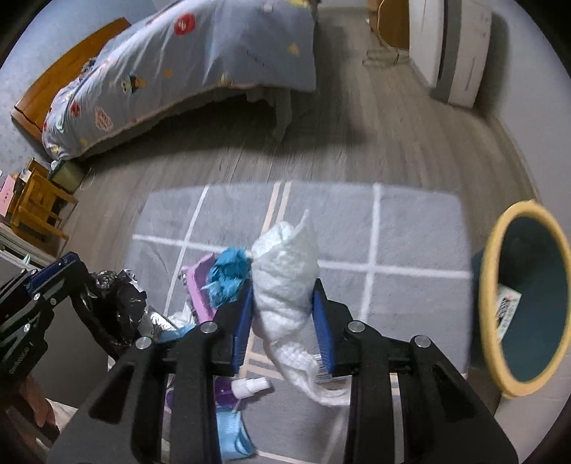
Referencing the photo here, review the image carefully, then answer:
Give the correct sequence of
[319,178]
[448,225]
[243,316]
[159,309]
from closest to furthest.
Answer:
[243,316]
[448,225]
[159,309]
[319,178]

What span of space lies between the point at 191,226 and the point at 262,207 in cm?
11.3

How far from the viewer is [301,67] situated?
1.442ft

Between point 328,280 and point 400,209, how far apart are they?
123mm

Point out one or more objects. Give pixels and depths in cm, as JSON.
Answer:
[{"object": "white tissue", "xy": [285, 281], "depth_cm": 9.7}, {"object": "rug", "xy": [410, 243], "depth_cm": 21.9}]

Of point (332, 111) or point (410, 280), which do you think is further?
point (332, 111)

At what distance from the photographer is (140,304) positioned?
13.2cm

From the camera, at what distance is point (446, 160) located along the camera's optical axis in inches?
19.49

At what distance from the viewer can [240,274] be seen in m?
0.236

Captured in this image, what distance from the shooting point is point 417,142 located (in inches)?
21.35

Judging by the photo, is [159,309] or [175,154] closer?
[159,309]

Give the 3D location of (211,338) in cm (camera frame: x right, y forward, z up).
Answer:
(-2.6, 7.2, -3.9)

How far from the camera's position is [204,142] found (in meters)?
0.755

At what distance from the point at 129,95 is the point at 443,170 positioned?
43.93 inches

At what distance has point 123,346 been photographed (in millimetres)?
107

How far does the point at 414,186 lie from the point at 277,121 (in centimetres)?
44.0

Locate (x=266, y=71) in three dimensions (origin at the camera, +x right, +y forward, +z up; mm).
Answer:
(-43, 444, 413)

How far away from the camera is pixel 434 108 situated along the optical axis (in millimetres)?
587
